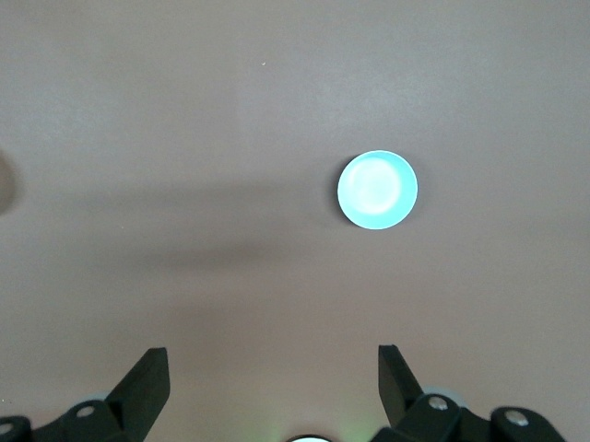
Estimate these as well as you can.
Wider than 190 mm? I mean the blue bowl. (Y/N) N
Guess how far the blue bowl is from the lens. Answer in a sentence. The blue bowl sits 578 mm from the camera.
